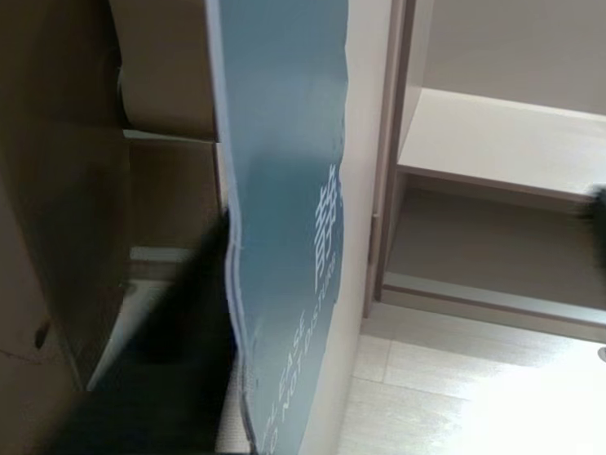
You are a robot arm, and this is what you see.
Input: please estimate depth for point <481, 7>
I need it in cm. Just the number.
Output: 136
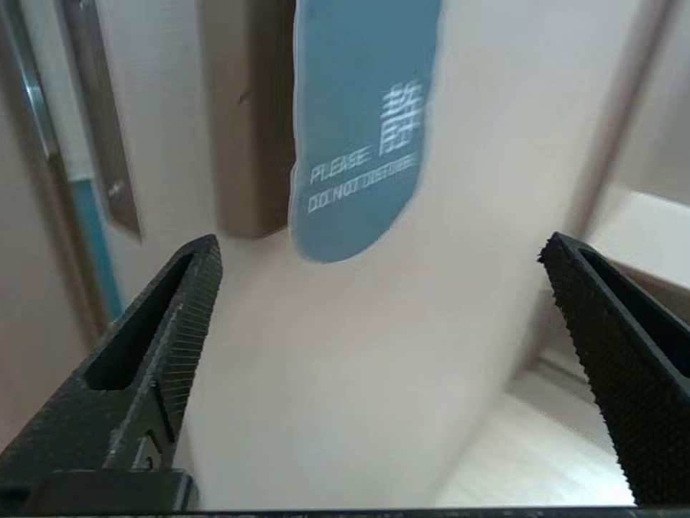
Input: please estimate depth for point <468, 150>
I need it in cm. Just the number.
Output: 42
